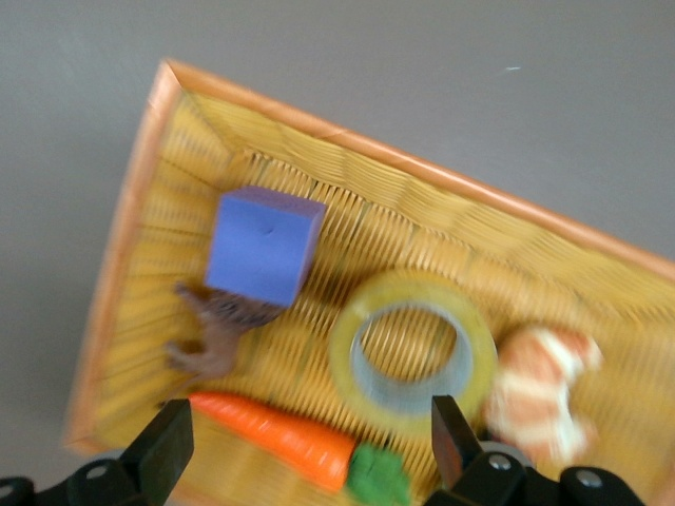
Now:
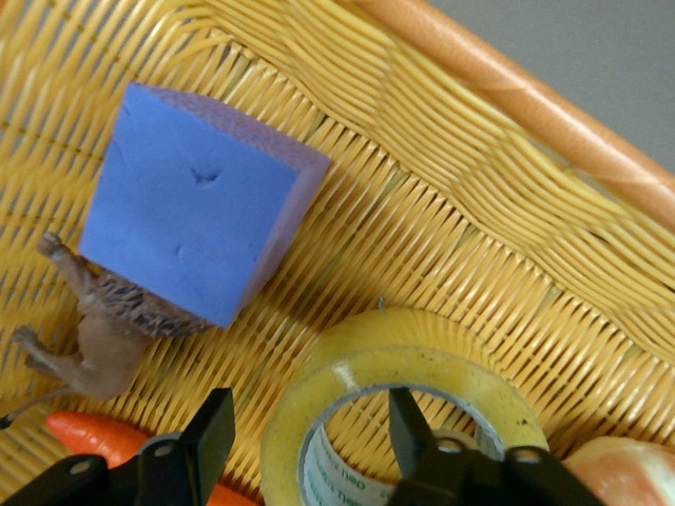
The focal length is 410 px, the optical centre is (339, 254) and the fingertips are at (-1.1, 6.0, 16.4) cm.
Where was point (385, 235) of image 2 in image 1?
[367, 240]
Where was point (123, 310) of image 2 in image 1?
[227, 316]
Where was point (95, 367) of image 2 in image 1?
[214, 355]
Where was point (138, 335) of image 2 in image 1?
[237, 329]
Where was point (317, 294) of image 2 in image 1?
[335, 284]
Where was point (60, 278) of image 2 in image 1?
[182, 309]
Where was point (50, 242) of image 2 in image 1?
[179, 286]
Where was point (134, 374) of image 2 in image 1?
[234, 358]
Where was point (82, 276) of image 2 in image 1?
[199, 302]
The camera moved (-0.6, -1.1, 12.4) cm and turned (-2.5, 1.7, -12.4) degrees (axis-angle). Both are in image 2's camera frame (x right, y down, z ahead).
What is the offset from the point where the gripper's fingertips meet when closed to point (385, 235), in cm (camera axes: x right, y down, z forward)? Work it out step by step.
Match in image 1: (367, 240)
Lens distortion: small
With the camera's turn undone = (367, 240) rotated by (2.5, -1.7, 12.4) degrees = (359, 227)
Parallax in x = 359 - 385 = -26 px
Pixels from centre = 359 - 339 = 20 px
Depth = (focal length * move right - pixels from centre * move ahead) / parallax = (410 * (-0.6) - 20 * 12.4) / (-26) = (-246 - 248) / (-26) = -494 / (-26) = 19.0 cm
Right of the camera = (x - centre x) * depth / focal length = (385 - 339) * 19.0 / 410 = 2.1 cm
Down from the camera = (y - centre y) * depth / focal length = (235 - 254) * 19.0 / 410 = -0.9 cm
From the fingertips = (right, down, depth) - fingertips = (2.1, -0.9, 19.0) - (-1.1, 6.0, 16.4) = (3.2, -6.9, 2.6) cm
Between the fingers? no
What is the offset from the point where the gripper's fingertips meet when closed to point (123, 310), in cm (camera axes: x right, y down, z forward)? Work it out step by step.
Match in image 1: (227, 316)
Lens distortion: small
With the camera's turn undone = (227, 316) rotated by (2.5, -1.7, 12.4) degrees = (206, 272)
Parallax in x = 206 - 123 = 83 px
Pixels from centre = 206 - 339 = -133 px
Depth = (focal length * move right - pixels from centre * move ahead) / parallax = (410 * (-0.6) - (-133) * 12.4) / 83 = (-246 - (-1649.2)) / 83 = 1403.2 / 83 = 16.9 cm
Right of the camera = (x - centre x) * depth / focal length = (123 - 339) * 16.9 / 410 = -8.9 cm
Down from the camera = (y - centre y) * depth / focal length = (310 - 254) * 16.9 / 410 = 2.3 cm
From the fingertips = (right, down, depth) - fingertips = (-8.9, 2.3, 16.9) - (-1.1, 6.0, 16.4) = (-7.8, -3.7, 0.5) cm
Between the fingers? no
